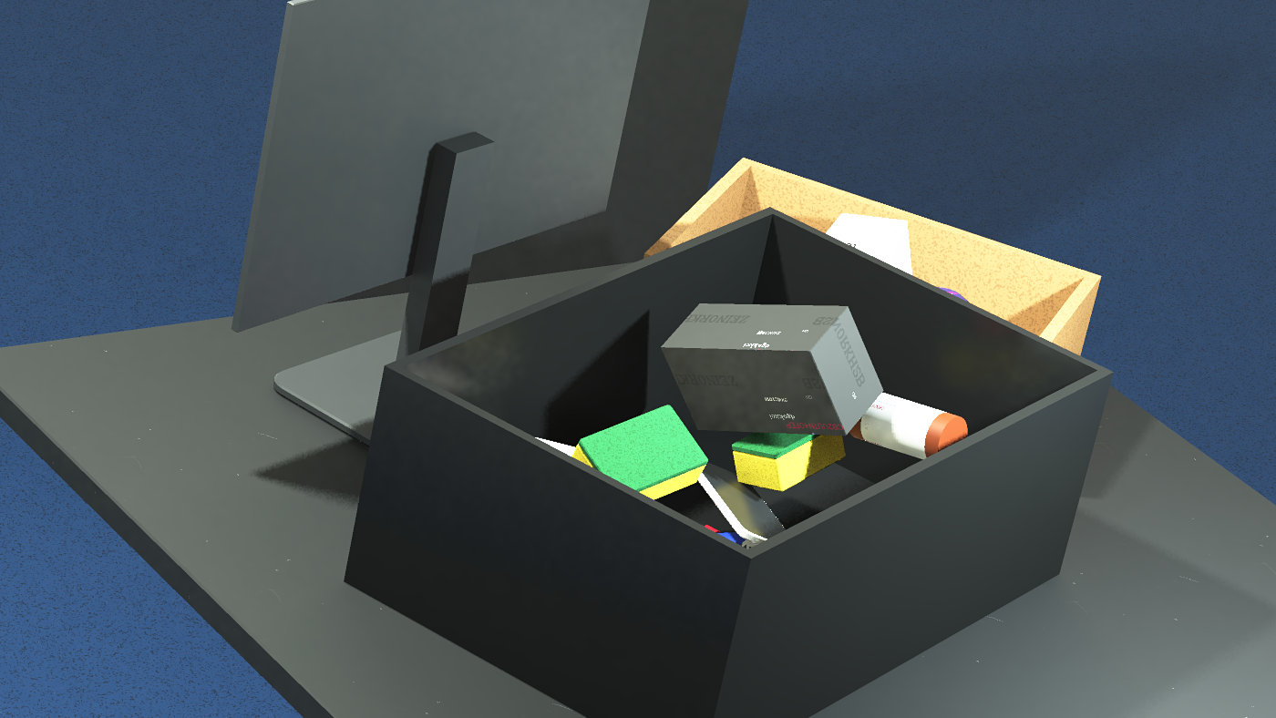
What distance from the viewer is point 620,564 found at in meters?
3.871

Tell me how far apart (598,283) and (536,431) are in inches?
5.87

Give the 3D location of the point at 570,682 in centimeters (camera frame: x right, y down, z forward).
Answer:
(-5.9, 28.1, 393.9)

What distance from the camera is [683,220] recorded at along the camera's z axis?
4.610 meters

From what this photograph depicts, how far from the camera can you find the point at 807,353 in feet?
13.508

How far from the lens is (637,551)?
385.6 centimetres

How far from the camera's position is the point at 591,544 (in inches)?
152.90

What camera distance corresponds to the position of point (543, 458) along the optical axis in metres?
3.891

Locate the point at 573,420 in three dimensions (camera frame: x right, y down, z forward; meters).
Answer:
(-0.060, 0.058, 4.266)

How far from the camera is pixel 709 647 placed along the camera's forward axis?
151.04 inches

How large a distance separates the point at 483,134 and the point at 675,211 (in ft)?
5.207

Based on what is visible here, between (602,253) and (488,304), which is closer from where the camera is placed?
(488,304)

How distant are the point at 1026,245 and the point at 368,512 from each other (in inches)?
124.17

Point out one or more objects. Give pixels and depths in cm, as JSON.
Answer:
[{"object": "phone", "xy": [740, 505], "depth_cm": 418.6}, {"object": "bottle", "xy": [909, 426], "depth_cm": 417.3}]

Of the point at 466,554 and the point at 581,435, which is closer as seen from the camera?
the point at 466,554

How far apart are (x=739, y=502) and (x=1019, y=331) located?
1.063 ft

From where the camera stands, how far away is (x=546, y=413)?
421.8 cm

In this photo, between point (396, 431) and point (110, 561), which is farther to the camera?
point (110, 561)
